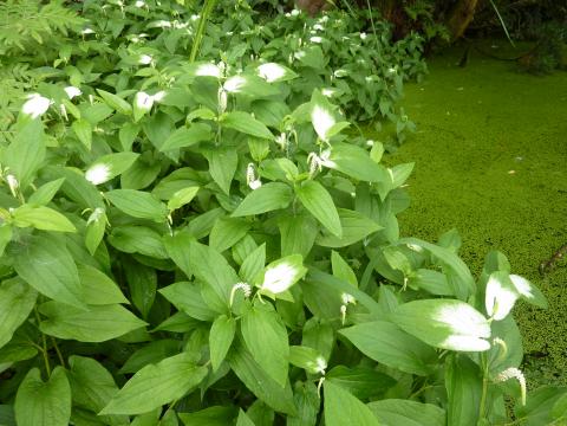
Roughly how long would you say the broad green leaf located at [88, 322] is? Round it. 12 centimeters
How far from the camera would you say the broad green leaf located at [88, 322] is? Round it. 85 centimeters
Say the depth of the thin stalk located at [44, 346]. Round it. 88 centimeters
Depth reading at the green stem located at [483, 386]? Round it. 77 centimeters
